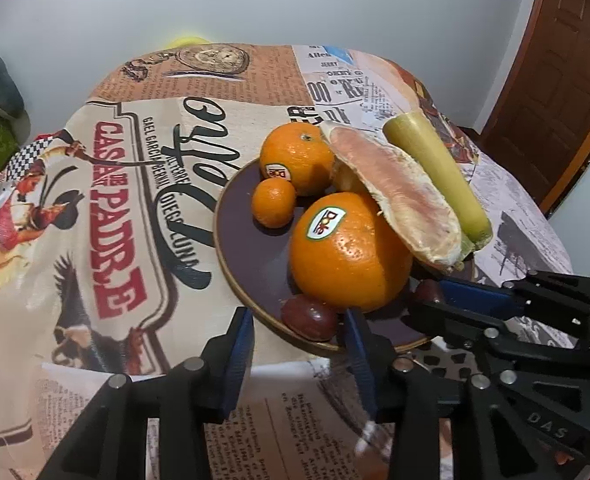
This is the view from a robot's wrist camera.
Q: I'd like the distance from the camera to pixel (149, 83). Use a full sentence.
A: The scene depth at pixel (149, 83) is 289 mm.
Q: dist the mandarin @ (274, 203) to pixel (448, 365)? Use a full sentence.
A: The 3D distance between the mandarin @ (274, 203) and pixel (448, 365) comes to 153 mm.
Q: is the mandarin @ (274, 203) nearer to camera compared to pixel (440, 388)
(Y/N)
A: N
